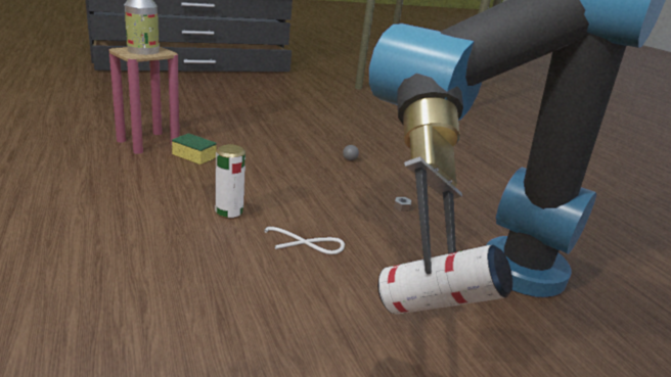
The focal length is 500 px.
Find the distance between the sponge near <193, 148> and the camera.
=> 113.5 cm.
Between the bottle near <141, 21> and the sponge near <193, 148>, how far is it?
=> 29.5 cm.
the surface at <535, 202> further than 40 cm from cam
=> Yep.
